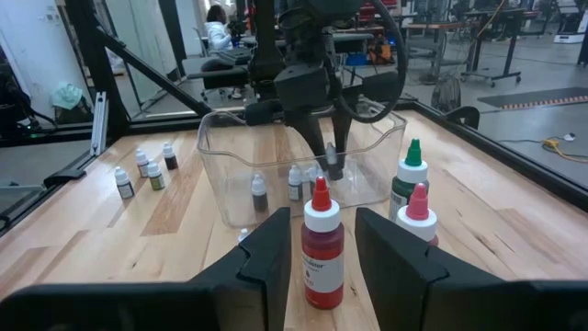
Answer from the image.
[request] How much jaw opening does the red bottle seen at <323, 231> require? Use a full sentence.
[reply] The red bottle seen at <323, 231> is roughly 3.1 cm across.
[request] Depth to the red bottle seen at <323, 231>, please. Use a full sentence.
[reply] In camera coordinates, the red bottle seen at <323, 231> has a depth of 22.0 cm.
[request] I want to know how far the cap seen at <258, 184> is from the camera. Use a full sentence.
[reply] The distance between the lens and the cap seen at <258, 184> is 32.0 cm.
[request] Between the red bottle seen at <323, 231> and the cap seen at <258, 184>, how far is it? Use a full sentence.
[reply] Going straight from the cap seen at <258, 184> to the red bottle seen at <323, 231> covers 12.0 cm.
